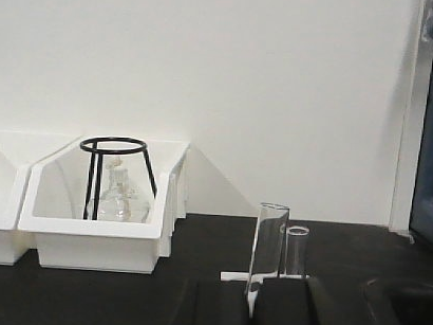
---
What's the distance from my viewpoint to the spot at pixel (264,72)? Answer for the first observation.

30 inches, roughly.

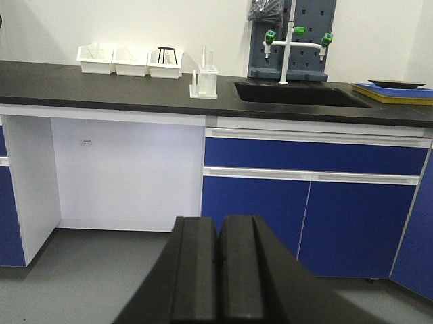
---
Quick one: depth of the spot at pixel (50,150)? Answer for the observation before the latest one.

It's 31 inches away.

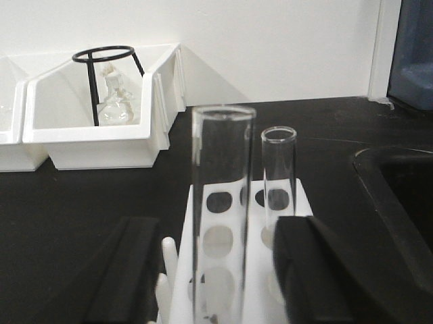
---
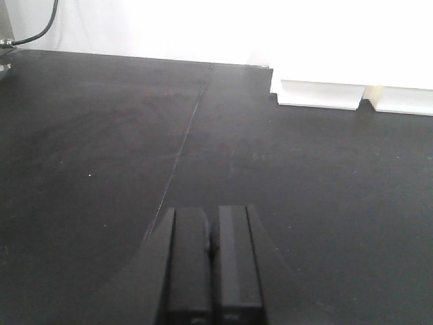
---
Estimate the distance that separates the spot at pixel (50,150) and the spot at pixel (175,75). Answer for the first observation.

That's roughly 8 inches.

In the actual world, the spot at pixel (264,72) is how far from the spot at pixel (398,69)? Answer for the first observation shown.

Best guess: 7 inches.

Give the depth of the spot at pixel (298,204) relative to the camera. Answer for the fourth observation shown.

Its depth is about 14 inches.

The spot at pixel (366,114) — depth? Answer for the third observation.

Somewhere near 20 inches.

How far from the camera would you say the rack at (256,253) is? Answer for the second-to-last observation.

Roughly 6 inches from the viewpoint.

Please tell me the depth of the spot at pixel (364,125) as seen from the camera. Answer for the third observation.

19 inches.

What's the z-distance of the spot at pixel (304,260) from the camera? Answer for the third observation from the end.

The camera is 52 inches from the spot at pixel (304,260).

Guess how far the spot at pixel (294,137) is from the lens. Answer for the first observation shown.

That's 30 inches.

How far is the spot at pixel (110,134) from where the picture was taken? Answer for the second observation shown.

I'd say 59 inches.

